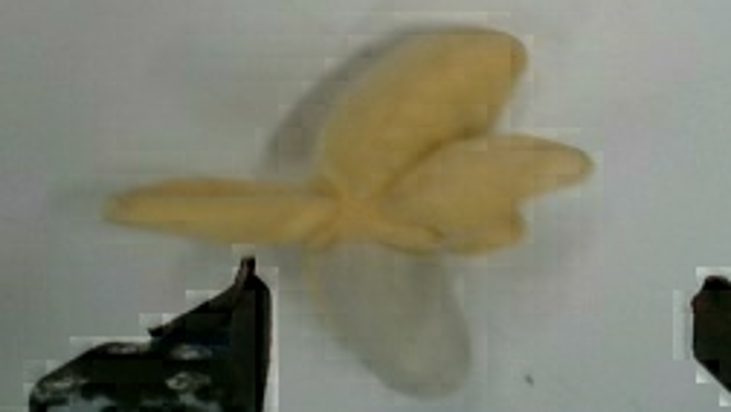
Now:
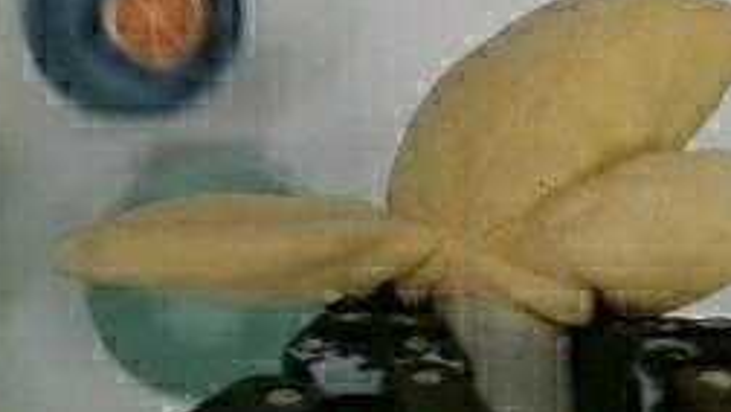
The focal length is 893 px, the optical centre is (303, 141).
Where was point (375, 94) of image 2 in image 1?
out of view
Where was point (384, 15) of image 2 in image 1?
out of view
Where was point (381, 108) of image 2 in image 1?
out of view
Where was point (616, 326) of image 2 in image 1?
on the gripper
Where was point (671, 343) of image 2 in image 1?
on the gripper
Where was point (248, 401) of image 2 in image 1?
on the gripper
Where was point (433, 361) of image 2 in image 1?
on the gripper
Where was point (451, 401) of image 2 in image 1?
on the gripper
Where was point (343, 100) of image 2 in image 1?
out of view
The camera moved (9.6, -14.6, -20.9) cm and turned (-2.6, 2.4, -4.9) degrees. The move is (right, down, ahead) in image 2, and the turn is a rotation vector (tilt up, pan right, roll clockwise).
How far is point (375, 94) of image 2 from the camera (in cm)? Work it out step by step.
Match in image 1: out of view, so can't triangulate
Depth ≈ 48.6 cm
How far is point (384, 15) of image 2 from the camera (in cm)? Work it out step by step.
Match in image 1: out of view, so can't triangulate
Depth ≈ 49.3 cm
